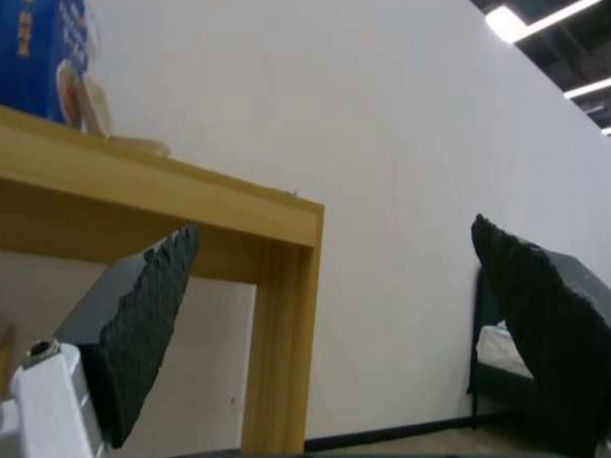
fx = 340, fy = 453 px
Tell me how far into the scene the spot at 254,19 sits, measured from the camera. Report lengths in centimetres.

139.8

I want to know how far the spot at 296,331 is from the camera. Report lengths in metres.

1.004

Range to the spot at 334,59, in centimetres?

160.1

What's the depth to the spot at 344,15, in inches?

64.4

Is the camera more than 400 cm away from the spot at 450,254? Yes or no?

no

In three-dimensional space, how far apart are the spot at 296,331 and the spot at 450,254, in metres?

1.355

